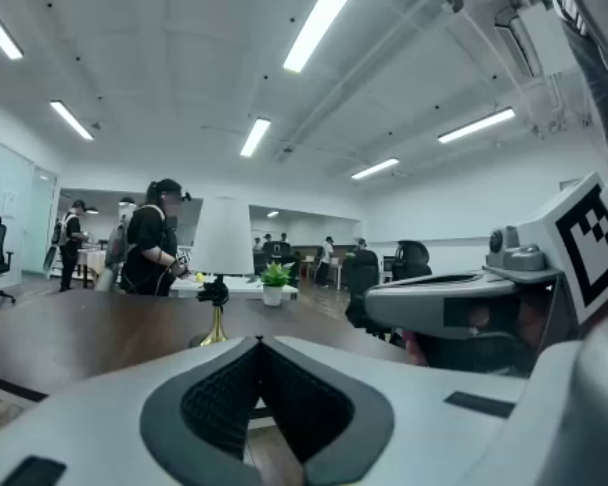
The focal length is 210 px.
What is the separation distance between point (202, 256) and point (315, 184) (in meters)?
5.537

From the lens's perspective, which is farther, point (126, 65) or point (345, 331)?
point (126, 65)

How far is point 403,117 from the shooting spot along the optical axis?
342.8 cm

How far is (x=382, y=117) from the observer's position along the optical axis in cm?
348.5

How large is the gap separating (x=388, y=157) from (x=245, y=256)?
5307 mm

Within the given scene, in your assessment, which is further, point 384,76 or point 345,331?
point 384,76

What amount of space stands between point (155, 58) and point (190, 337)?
3628 mm

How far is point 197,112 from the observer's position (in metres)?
3.232

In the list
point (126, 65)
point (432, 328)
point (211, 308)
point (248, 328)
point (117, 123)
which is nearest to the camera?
point (432, 328)

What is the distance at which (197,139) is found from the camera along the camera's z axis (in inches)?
160.15

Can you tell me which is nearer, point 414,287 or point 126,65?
point 414,287

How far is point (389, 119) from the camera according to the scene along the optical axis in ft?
11.652

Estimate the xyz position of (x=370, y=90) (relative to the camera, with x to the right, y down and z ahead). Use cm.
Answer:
(114.2, -234.4, 288.2)

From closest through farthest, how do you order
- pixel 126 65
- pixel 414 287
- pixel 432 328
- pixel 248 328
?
pixel 432 328, pixel 414 287, pixel 248 328, pixel 126 65

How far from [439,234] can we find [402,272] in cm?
375.3

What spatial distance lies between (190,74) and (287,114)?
1859 mm

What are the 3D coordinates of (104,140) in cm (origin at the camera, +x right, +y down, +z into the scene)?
(-436.3, -239.4, 305.4)

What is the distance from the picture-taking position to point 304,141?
14.233ft

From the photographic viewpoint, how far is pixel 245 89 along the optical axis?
285.6cm

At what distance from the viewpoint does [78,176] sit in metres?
2.835

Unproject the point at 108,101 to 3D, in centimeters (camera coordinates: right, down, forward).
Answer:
(-339.5, -266.5, 228.5)

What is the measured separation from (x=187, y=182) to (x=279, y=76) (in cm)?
303.8

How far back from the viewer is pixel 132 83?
2.140 m
